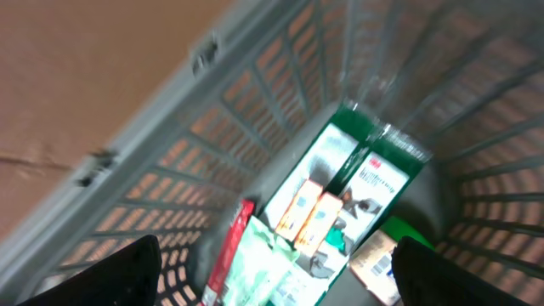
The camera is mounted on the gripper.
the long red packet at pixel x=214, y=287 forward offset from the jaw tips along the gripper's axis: 17.5 cm
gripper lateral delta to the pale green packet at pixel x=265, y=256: left 1.0 cm
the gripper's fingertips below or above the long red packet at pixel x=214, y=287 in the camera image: above
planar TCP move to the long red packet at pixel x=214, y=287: left 7.7 cm, down 24.4 cm
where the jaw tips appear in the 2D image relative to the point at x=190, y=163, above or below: below
